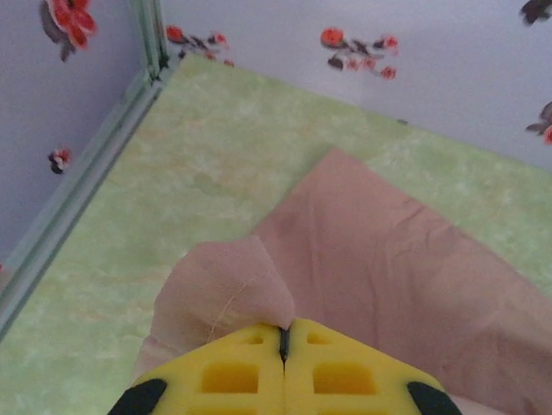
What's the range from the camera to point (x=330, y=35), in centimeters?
50.2 centimeters

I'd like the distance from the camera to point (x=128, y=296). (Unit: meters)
0.419 meters

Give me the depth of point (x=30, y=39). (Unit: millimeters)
379 millimeters

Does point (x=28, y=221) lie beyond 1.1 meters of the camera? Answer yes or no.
no

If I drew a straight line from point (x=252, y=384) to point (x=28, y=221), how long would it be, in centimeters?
50.0 centimeters

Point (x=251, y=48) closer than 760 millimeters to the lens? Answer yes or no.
yes

